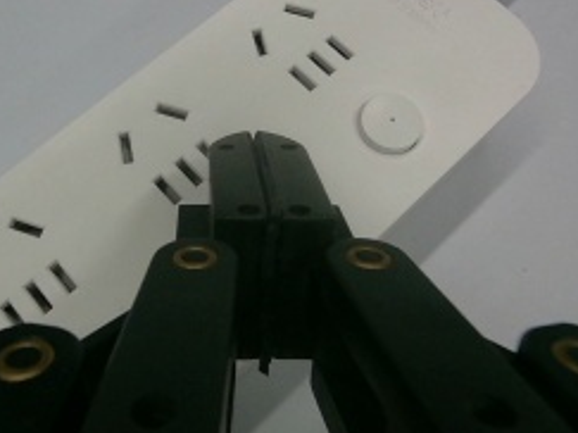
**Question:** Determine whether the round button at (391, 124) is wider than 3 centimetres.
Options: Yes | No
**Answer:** No

